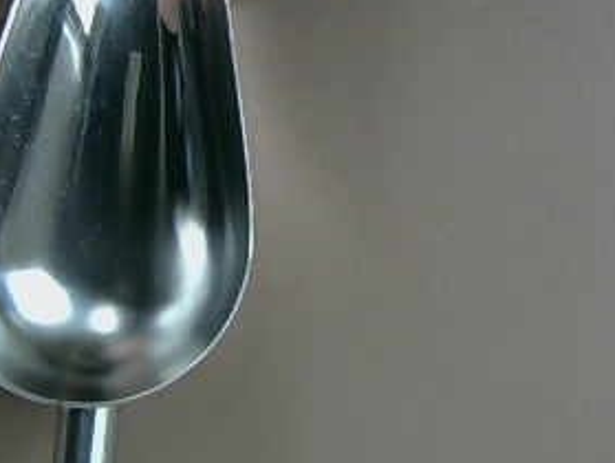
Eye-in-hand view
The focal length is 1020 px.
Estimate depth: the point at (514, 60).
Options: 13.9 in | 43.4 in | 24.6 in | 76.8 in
13.9 in
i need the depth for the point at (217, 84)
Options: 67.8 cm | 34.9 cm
34.9 cm
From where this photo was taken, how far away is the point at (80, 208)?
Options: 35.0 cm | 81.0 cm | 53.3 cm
35.0 cm
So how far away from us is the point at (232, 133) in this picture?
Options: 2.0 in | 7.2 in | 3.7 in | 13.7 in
13.7 in
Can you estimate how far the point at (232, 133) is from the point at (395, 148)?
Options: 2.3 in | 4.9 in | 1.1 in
2.3 in
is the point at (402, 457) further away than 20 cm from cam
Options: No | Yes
Yes
